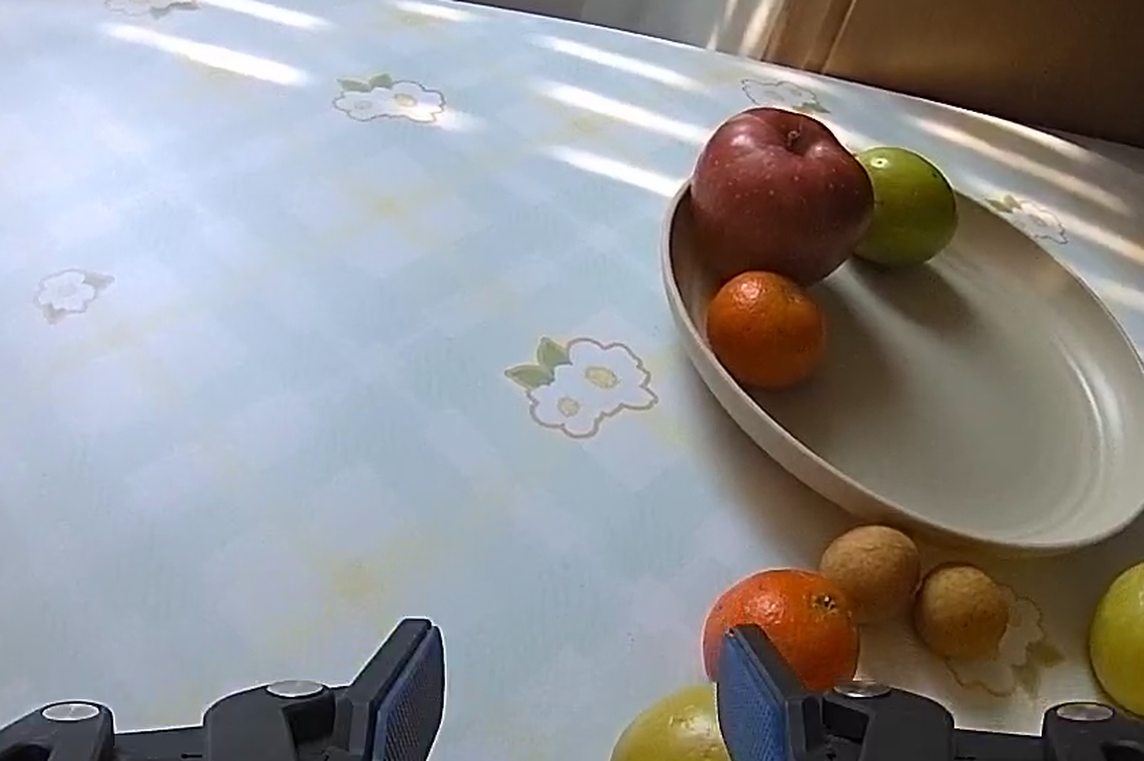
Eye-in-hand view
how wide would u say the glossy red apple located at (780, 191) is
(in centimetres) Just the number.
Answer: 6.1
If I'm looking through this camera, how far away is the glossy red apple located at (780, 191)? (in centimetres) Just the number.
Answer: 31.3
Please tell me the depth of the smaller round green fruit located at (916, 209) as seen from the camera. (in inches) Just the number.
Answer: 14.4
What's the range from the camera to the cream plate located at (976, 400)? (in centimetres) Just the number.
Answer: 34.9
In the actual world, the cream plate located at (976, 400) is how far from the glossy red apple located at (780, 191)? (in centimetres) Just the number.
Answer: 11.0
